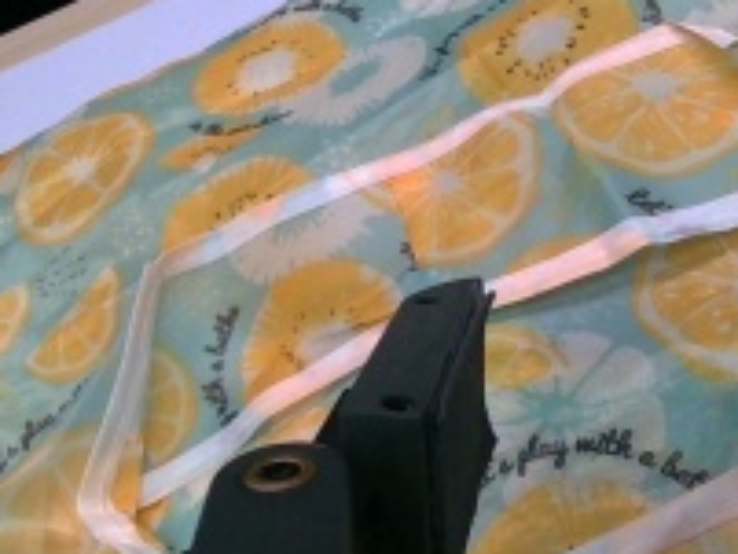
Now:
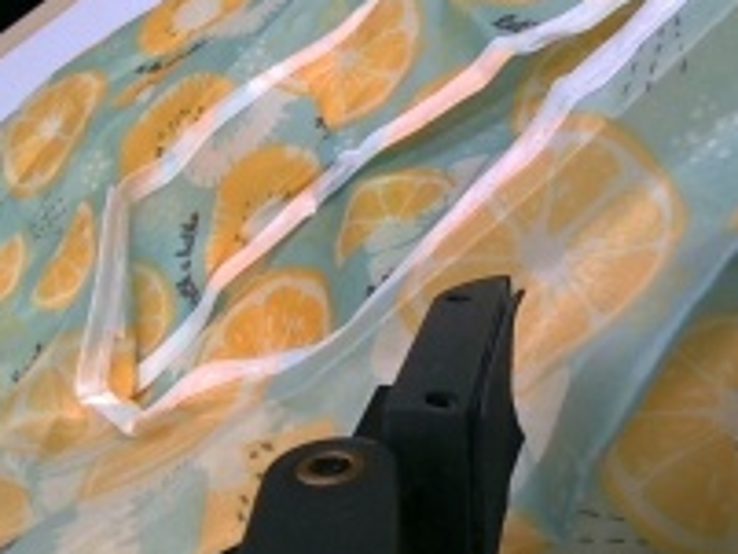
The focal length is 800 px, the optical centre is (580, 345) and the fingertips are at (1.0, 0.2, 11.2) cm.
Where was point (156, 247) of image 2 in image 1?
[182, 334]
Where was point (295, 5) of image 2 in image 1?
[396, 108]
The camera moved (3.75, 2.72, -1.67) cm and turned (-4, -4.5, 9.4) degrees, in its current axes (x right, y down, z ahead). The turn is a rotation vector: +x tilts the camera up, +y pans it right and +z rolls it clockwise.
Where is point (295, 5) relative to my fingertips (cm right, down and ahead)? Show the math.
In image 1: (396, 108)
Lens distortion: small
With the camera's turn undone = (396, 108) rotated by (4, 4.5, -9.4) degrees = (417, 79)
Parallax in x = 417 - 295 = 122 px
Pixels from centre = 417 - 580 = -163 px
Depth = (focal length * move right - pixels from centre * move ahead) / parallax = (800 * 3.75 - (-163) * (-1.67)) / 122 = (3000 - 272.21) / 122 = 2727.79 / 122 = 22.4 cm
Right of the camera = (x - centre x) * depth / focal length = (295 - 580) * 22.4 / 800 = -8.0 cm
Down from the camera = (y - centre y) * depth / focal length = (5 - 345) * 22.4 / 800 = -9.5 cm
From the fingertips = (right, down, depth) - fingertips = (-8.0, -9.5, 22.4) - (1.0, 0.2, 11.2) = (-9.0, -9.7, 11.2) cm
If I closed now, would that point be between the fingertips? no
